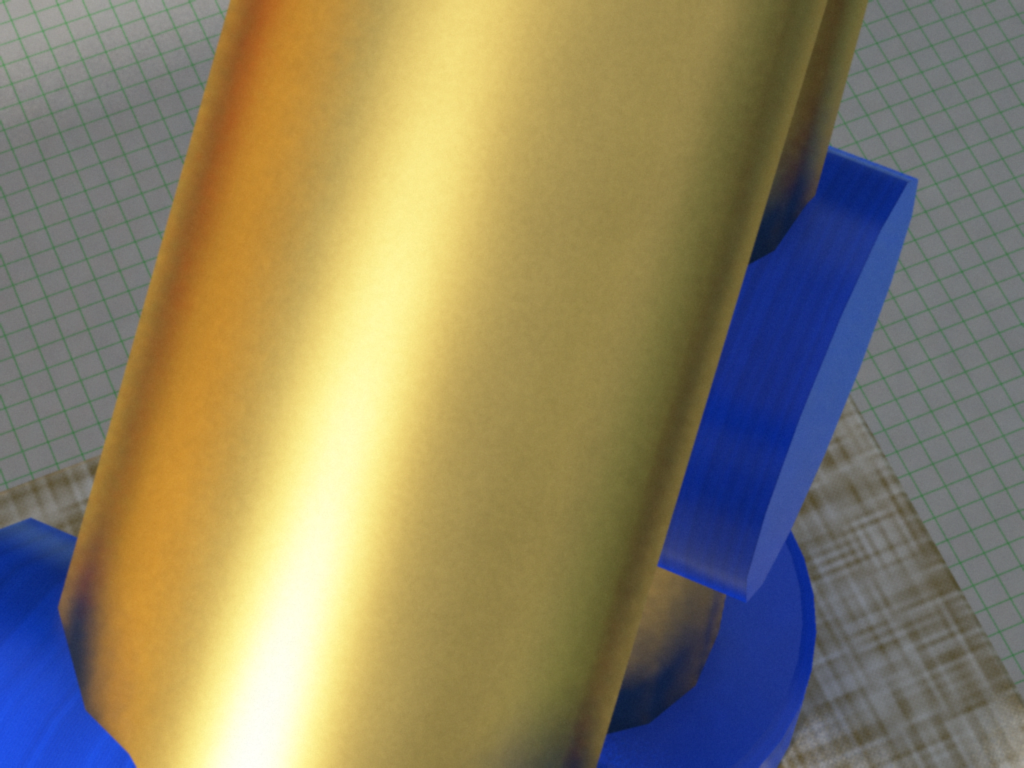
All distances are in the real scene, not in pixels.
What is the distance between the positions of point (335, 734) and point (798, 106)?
0.210 m

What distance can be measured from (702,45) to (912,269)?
5.206 ft

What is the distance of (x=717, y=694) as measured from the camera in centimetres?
68.9

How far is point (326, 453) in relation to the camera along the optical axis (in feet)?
1.017

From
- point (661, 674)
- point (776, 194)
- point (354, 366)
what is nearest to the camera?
point (354, 366)

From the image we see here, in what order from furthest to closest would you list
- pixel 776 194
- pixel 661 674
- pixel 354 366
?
pixel 661 674, pixel 776 194, pixel 354 366

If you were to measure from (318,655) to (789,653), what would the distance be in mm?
397

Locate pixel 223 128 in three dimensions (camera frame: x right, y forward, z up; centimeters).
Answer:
(-3.4, 32.3, 3.0)

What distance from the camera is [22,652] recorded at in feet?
1.076

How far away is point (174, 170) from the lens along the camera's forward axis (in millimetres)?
1910

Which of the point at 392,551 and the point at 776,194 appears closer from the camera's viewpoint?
the point at 392,551

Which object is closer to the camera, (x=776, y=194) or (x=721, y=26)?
(x=721, y=26)

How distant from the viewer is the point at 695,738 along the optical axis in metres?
0.683

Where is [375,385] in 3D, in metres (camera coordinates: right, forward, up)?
(-0.016, 0.309, 0.000)

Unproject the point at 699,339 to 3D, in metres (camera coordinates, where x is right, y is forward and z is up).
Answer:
(0.023, 0.328, 0.005)

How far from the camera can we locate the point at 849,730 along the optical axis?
0.722m

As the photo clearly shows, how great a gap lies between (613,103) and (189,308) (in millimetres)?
56

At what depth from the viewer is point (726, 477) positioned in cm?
51.8

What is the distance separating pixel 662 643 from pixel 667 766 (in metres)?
0.051

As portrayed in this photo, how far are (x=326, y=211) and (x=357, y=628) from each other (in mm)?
48

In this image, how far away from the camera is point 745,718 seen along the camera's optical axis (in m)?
0.686

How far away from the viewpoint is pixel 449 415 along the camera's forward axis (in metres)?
0.309
